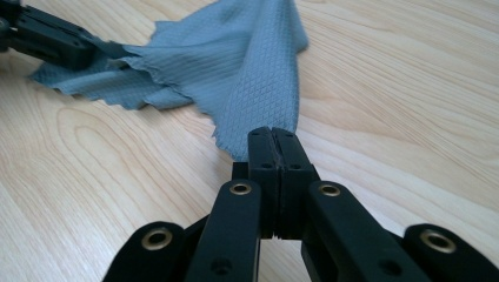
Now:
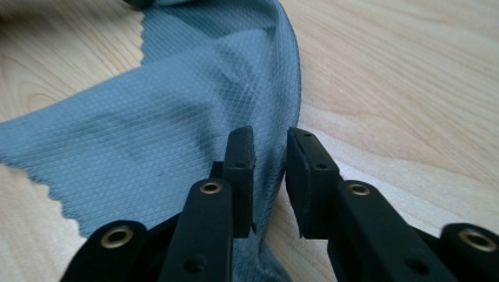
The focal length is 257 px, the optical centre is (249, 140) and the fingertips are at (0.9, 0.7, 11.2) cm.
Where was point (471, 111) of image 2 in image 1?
[412, 95]
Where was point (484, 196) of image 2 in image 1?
[422, 156]
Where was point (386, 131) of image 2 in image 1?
[346, 110]
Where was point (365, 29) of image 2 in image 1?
[328, 36]
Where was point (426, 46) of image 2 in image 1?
[377, 48]
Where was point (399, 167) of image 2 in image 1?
[357, 137]
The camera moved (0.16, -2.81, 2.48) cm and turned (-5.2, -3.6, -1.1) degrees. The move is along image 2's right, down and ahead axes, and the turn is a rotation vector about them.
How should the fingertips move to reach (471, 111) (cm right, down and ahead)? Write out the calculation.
Match in image 1: (412, 95)
Lens distortion: small
With the camera's turn undone = (412, 95) rotated by (5.2, 3.6, 1.1) degrees = (440, 71)
Shift in y = 71 - 111 = -40 px
Pixels from centre = 71 - 140 = -69 px
Depth = (focal length · move down - pixels from centre · move ahead) / shift = (257 · (-2.81) - (-69) · 2.48) / (-40) = (-722.17 - (-171.12)) / (-40) = -551.05 / (-40) = 13.8 cm
Right of the camera ≈ 12.1 cm
Down from the camera ≈ -1.6 cm
Offset = (right, down, depth) - fingertips = (12.1, -1.6, 13.8) - (0.9, 0.7, 11.2) = (11.2, -2.3, 2.6) cm
Is that point where the fingertips would close? no
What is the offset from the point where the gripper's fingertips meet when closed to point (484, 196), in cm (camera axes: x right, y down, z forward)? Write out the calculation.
Match in image 1: (422, 156)
Lens distortion: small
With the camera's turn undone = (422, 156) rotated by (5.2, 3.6, 1.1) degrees = (446, 136)
Shift in y = 136 - 196 = -60 px
Pixels from centre = 136 - 140 = -4 px
Depth = (focal length · move down - pixels from centre · move ahead) / shift = (257 · (-2.81) - (-4) · 2.48) / (-60) = (-722.17 - (-9.92)) / (-60) = -712.25 / (-60) = 11.9 cm
Right of the camera = (x - centre x) · depth / focal length = (484 - 249) · 11.9 / 257 = 10.9 cm
Down from the camera = (y - centre y) · depth / focal length = (196 - 140) · 11.9 / 257 = 2.6 cm
Offset = (right, down, depth) - fingertips = (10.9, 2.6, 11.9) - (0.9, 0.7, 11.2) = (10.0, 1.9, 0.7) cm
Is that point where the fingertips would close? no
